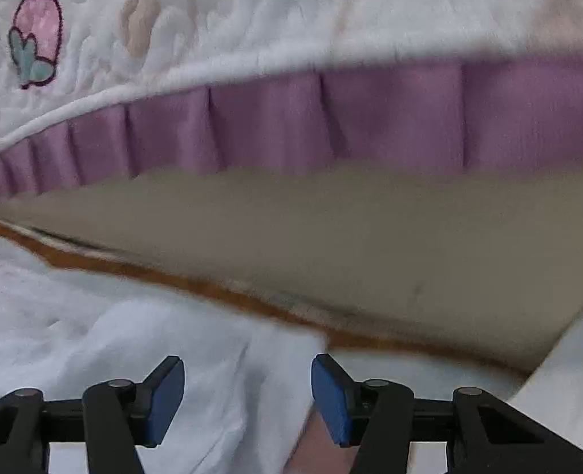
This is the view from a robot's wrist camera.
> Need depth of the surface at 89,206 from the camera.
0.297 meters
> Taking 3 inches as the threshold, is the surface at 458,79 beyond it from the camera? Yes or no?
yes
